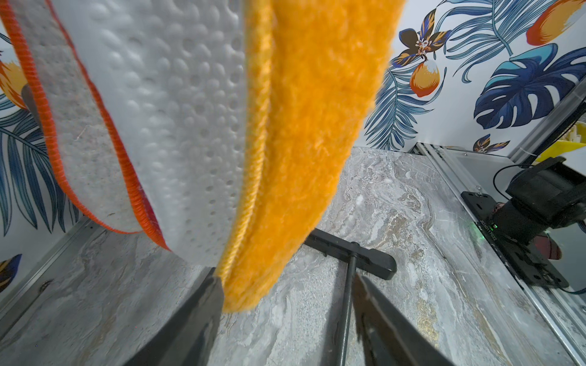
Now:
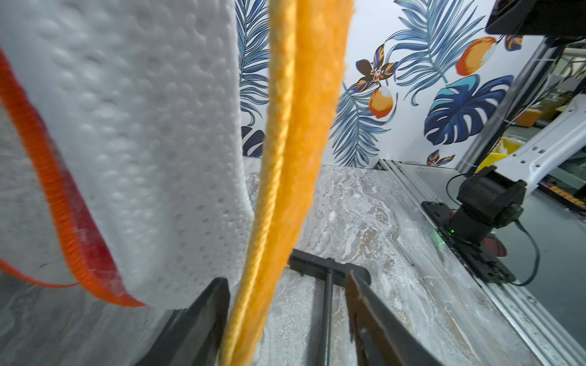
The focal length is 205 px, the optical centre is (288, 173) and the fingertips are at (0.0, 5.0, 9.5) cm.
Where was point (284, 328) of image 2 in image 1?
[306, 302]
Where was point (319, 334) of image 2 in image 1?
[339, 312]
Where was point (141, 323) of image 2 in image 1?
[180, 281]
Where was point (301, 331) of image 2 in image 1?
[321, 307]
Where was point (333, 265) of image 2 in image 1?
[357, 249]
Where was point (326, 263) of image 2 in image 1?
[350, 246]
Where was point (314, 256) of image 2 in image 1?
[338, 239]
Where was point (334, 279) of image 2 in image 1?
[357, 263]
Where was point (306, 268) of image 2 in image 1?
[330, 250]
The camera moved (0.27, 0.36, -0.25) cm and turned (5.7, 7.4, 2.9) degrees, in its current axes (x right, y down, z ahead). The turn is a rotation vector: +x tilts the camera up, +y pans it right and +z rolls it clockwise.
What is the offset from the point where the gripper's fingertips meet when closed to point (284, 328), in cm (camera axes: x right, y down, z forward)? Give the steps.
Match in image 1: (306, 302)
Lens distortion: small
With the camera's turn undone = (306, 302) rotated by (-5.7, -7.4, -2.9) degrees = (287, 331)
Parallax in x = 287 - 284 = 3 px, too small to triangulate
Depth ≈ 27.3 cm
Right of the camera ≈ -0.6 cm
Down from the camera ≈ 19.4 cm
Offset = (right, down, depth) - fingertips = (-0.6, 19.4, 27.3) - (0.0, 5.0, 9.5) = (-0.6, 14.4, 17.8) cm
Between the fingers? no
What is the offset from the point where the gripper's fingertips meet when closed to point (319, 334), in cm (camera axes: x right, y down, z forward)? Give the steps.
Match in image 1: (339, 312)
Lens distortion: small
With the camera's turn undone = (339, 312) rotated by (-5.7, -7.4, -2.9) degrees = (322, 337)
Parallax in x = 322 - 319 = 3 px, too small to triangulate
Depth ≈ 27.3 cm
Right of the camera ≈ 4.1 cm
Down from the camera ≈ 20.2 cm
Offset = (right, down, depth) - fingertips = (4.1, 20.2, 27.3) - (0.0, 5.0, 9.5) = (4.1, 15.2, 17.8) cm
Between the fingers? no
